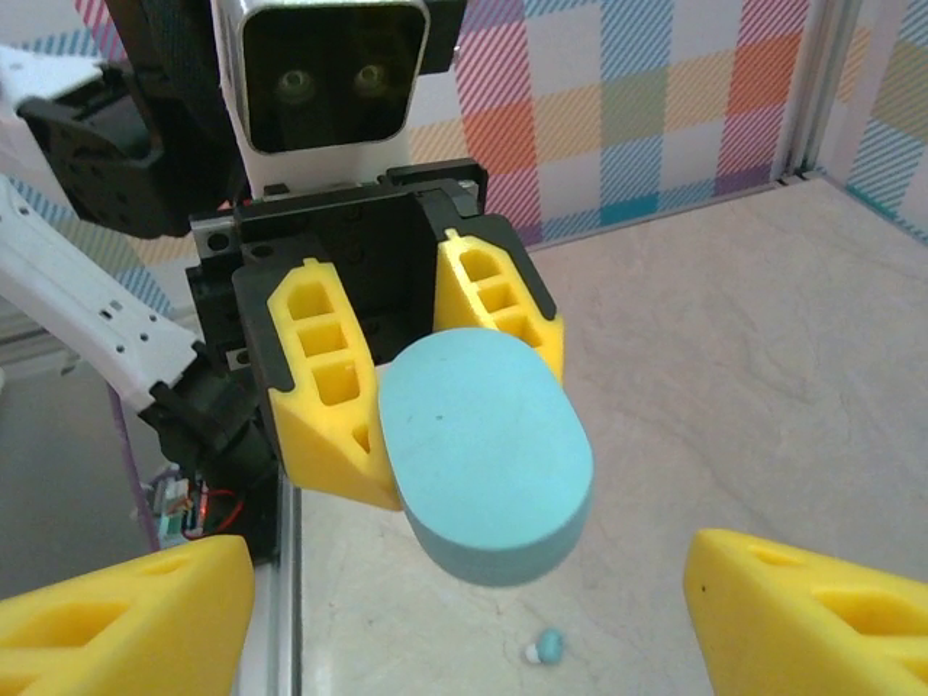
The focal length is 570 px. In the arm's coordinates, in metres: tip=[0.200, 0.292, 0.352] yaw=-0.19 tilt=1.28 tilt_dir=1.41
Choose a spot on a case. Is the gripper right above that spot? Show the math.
Case: at (486, 450)
Where the gripper would land: below the picture
Error right in the picture ≈ 0.004 m
Error up in the picture ≈ 0.024 m
Picture right, in the arm's axes = (cos(yaw), sin(yaw)) = (cos(-0.19), sin(-0.19)) = (0.982, -0.189)
Picture up, in the arm's axes = (-sin(yaw), cos(yaw)) = (0.189, 0.982)
Move = error right × picture right + error up × picture up = 0.004 × (0.982, -0.189) + 0.024 × (0.189, 0.982) = (0.008, 0.023) m
Target = tip + move = (0.200, 0.292) + (0.008, 0.023) = (0.208, 0.315) m
Length of the move = √(0.008² + 0.023²) = 0.024 m
Lined up (within 0.02 m)? 0.024 ≥ 0.02, so no
